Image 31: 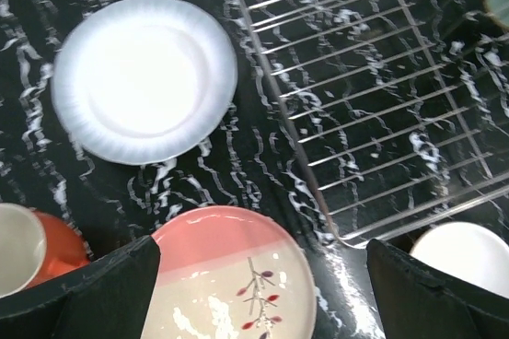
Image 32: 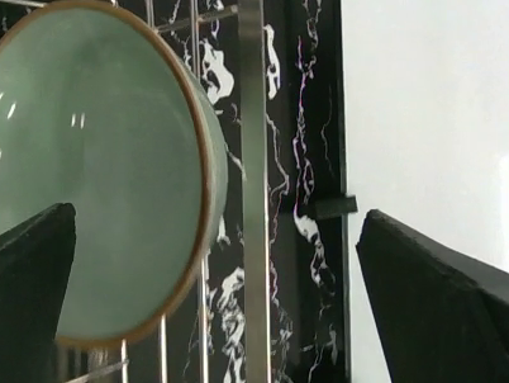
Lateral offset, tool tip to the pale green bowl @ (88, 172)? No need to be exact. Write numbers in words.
left: five centimetres
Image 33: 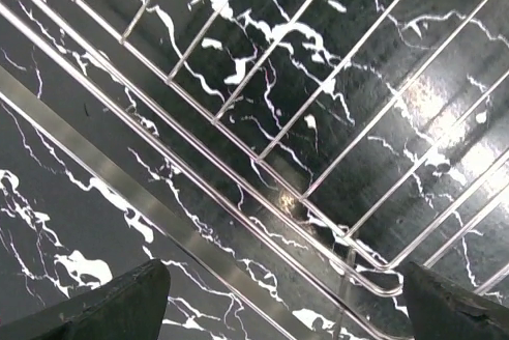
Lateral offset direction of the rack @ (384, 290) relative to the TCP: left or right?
right
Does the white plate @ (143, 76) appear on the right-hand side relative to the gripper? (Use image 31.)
no
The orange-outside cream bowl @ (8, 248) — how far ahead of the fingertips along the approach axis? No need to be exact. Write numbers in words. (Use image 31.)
eleven centimetres
